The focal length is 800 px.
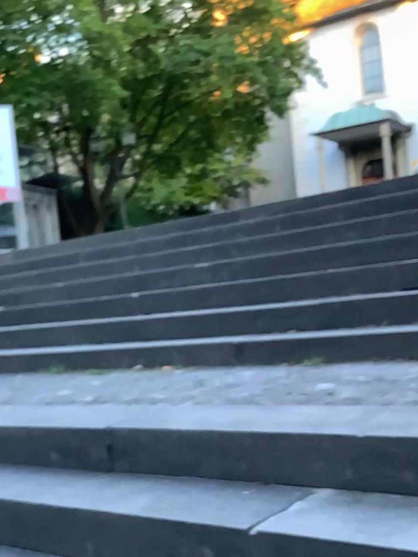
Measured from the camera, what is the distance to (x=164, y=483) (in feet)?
7.44

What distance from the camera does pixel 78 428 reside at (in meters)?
2.63

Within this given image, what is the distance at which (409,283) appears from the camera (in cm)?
418

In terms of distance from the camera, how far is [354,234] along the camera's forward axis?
16.2ft

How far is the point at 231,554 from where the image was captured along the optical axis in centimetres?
182

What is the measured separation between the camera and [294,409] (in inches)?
95.4

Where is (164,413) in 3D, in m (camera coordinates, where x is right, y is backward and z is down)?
(-0.15, -2.61, 0.45)

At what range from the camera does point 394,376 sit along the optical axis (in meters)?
2.84

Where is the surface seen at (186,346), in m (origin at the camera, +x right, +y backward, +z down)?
(-0.13, -4.55, 0.39)

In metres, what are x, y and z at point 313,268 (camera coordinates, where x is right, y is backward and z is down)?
(0.63, -4.87, -0.06)

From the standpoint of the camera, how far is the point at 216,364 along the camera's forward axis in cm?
412

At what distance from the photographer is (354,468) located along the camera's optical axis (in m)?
1.96
